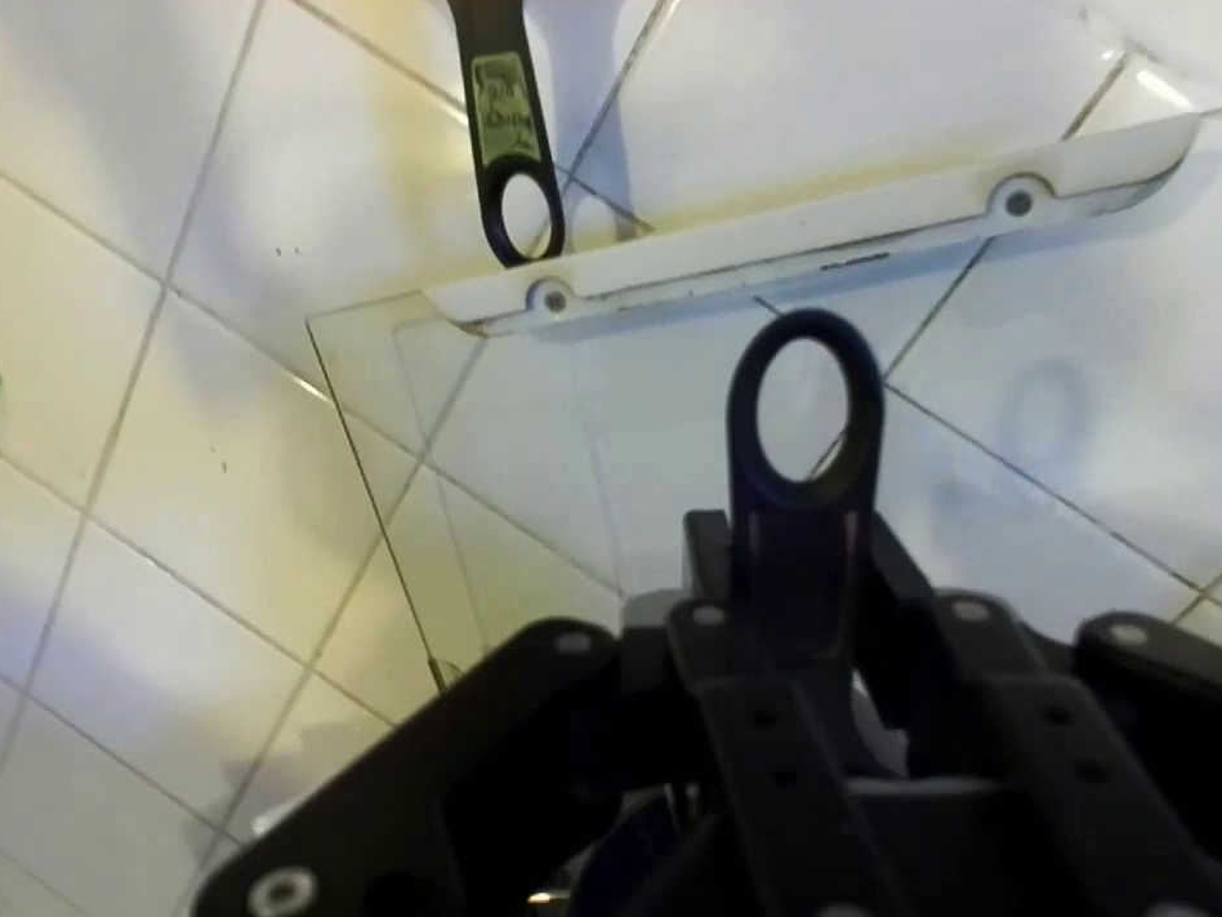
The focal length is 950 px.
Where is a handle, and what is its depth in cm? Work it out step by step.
Pixel: (487, 80)
Edge pixels: (470, 129), (542, 117)
Size in the image = √((542 − 470)² + (129 − 117)²) = 73 px
True size ≈ 1.9 cm
Distance from the camera = focal length × true size ÷ size in the image = 950 × 1.9 ÷ 73 = 24.7 cm
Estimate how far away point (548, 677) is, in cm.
11.2
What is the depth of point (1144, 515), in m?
0.26
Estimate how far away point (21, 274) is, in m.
0.34
